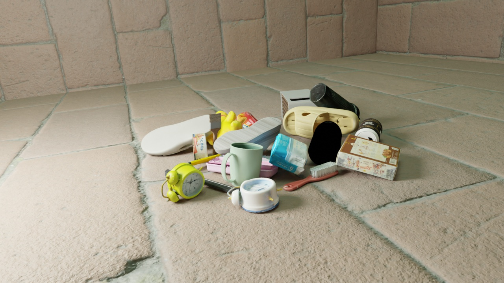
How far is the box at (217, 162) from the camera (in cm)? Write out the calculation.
Edges: (206, 163), (278, 168)
True size across the view ≈ 20.7 cm
Apparent size = √((278 - 206)² + (168 - 163)²) = 72 px
Focal length ≈ 360 px
Depth = focal length × true size / apparent size = 360 × 20.7 / 72 = 103.5 cm
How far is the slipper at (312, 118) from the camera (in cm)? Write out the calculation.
Edges: (282, 120), (359, 125)
True size across the view ≈ 25.6 cm
Apparent size = √((359 - 282)² + (125 - 120)²) = 77 px
Depth = focal length × true size / apparent size = 360 × 25.6 / 77 = 119.7 cm
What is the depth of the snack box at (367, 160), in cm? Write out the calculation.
Edges: (339, 150), (397, 166)
True size across the view ≈ 16.2 cm
Apparent size = √((397 - 339)² + (166 - 150)²) = 60 px
Depth = focal length × true size / apparent size = 360 × 16.2 / 60 = 97.2 cm
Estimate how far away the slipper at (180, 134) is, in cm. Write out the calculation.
Edges: (141, 147), (219, 126)
True size across the view ≈ 27.5 cm
Apparent size = √((219 - 141)² + (147 - 126)²) = 81 px
Depth = focal length × true size / apparent size = 360 × 27.5 / 81 = 122.2 cm
